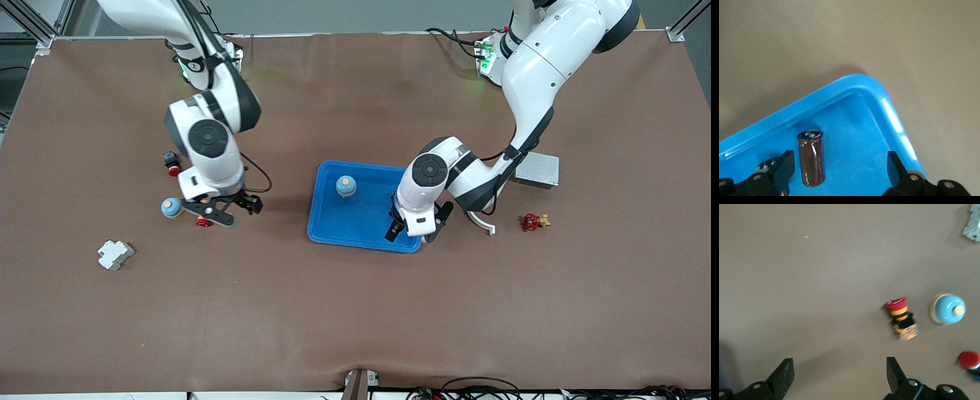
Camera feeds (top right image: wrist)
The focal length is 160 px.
Prompt: Determine whether the brown electrolytic capacitor at (811, 156) is within 5.9 centimeters of the end-effector fingertips. Write 1 for yes and 0 for no.
Response: 1

